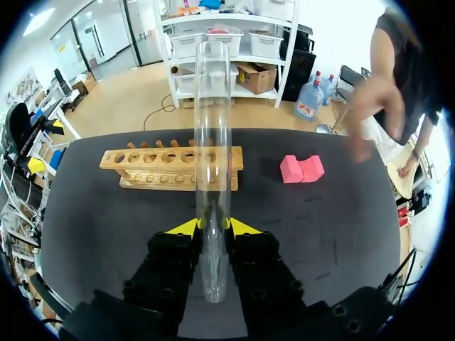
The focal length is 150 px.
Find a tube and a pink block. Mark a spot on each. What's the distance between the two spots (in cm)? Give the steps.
Tube: at (212, 94), depth ≈ 8.5 cm
Pink block: at (291, 170), depth ≈ 24.6 cm
Gap across the image ≈ 14.5 cm
Depth gap = 24.6 - 8.5 = 16.1 cm
Distance = √(gap across the image² + depth gap²) = √(14.5² + 16.1²) = 21.7 cm
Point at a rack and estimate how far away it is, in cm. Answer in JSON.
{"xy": [239, 91], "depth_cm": 142.4}
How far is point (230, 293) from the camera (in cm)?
17.5
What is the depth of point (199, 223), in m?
0.096
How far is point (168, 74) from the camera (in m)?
1.193
